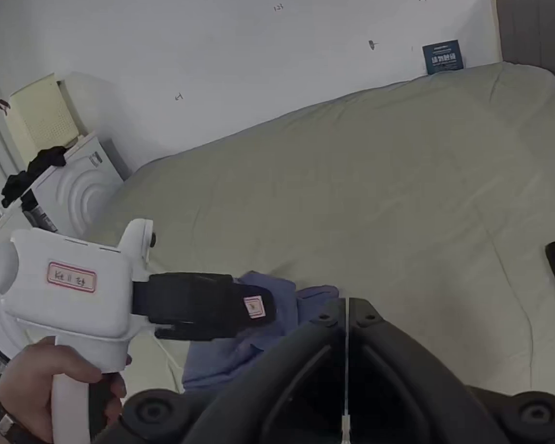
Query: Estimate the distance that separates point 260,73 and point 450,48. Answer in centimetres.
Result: 86.9
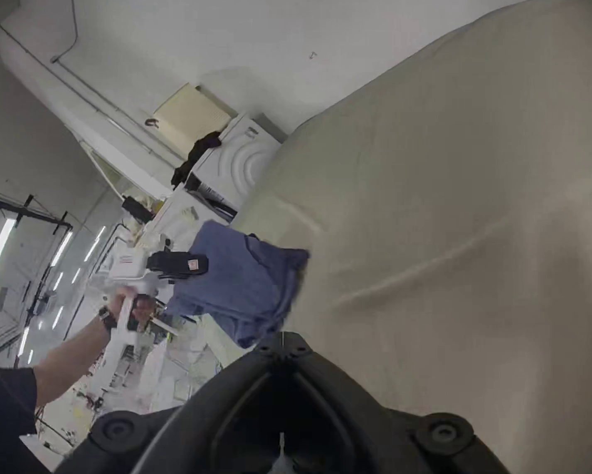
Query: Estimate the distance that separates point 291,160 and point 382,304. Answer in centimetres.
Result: 80.4
